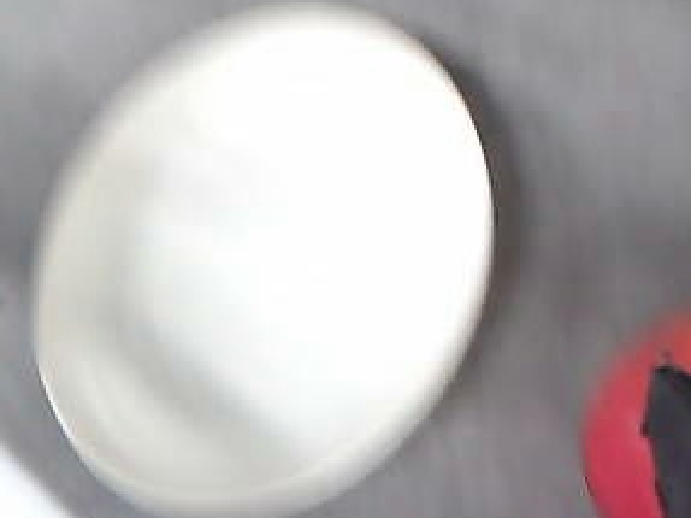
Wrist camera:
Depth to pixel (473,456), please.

0.381 m

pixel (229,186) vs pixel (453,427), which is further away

pixel (229,186)

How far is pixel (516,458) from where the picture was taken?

0.374 m

